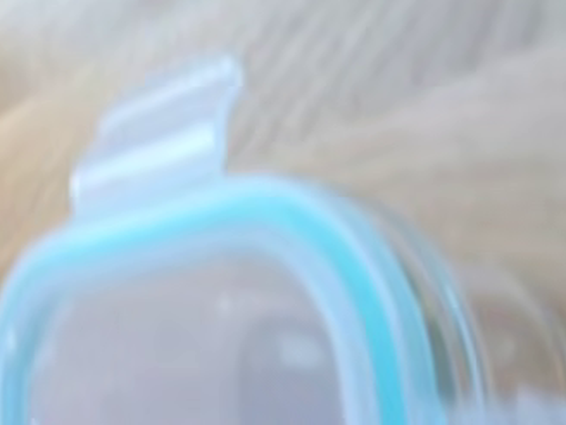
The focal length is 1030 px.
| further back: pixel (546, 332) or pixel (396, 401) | pixel (546, 332) |
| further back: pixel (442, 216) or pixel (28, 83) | pixel (28, 83) |
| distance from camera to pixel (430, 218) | 217 millimeters |
